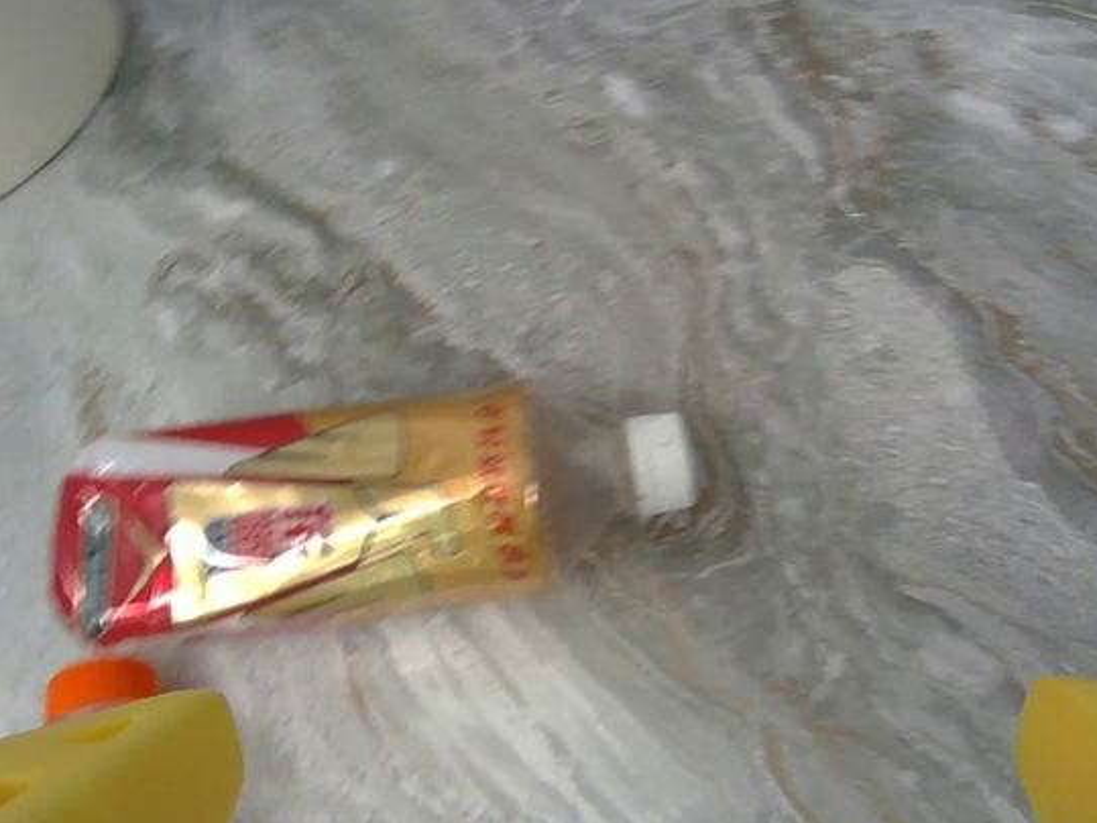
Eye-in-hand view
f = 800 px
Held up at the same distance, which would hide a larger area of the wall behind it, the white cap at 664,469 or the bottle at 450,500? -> The bottle.
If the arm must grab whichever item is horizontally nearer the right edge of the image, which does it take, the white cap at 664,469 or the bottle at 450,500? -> The white cap.
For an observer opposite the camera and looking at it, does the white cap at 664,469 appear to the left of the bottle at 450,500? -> Yes.
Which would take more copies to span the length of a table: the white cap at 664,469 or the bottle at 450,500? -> The white cap.
